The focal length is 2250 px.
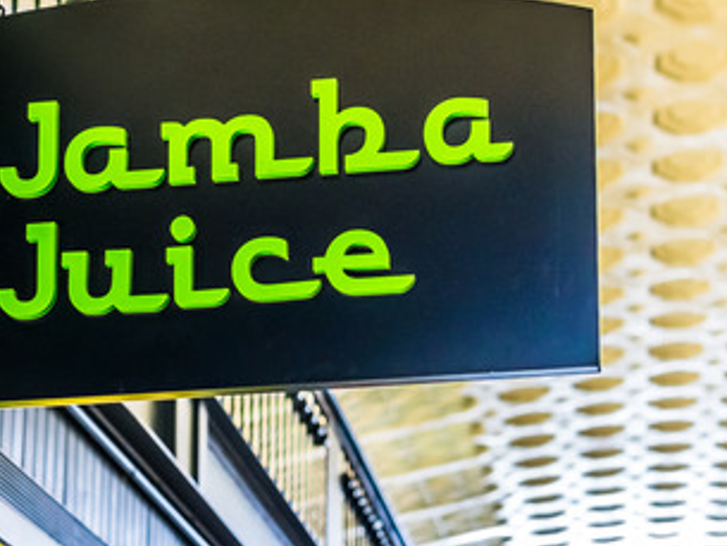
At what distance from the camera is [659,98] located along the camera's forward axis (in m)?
23.5

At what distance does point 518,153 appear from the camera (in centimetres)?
405

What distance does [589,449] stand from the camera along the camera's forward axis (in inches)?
1419

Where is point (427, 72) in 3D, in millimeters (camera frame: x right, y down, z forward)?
(118, -367, 4118)

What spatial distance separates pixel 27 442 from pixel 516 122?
356 cm

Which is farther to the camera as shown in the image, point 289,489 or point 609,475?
point 609,475

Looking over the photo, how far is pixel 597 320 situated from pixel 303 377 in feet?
1.69

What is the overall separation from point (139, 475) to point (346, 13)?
16.3 ft

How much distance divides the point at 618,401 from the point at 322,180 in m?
29.9

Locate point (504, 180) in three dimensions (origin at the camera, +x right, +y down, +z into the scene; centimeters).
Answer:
(25, -17, 402)

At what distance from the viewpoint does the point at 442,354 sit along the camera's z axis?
153 inches

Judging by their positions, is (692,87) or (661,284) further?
(661,284)

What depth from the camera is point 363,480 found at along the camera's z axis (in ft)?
62.1

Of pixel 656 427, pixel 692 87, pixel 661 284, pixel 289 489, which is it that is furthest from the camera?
pixel 656 427

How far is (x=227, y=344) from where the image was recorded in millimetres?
3986

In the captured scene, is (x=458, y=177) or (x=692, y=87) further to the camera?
(x=692, y=87)

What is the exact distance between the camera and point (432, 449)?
34844 millimetres

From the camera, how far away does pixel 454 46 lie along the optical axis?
414 cm

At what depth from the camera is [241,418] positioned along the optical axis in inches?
482

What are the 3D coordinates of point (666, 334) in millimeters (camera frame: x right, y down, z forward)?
(4088, 833, 30783)

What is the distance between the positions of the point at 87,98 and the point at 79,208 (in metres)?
0.22

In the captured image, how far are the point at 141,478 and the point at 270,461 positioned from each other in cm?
432

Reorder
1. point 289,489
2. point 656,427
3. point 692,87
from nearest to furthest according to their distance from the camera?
point 289,489 → point 692,87 → point 656,427
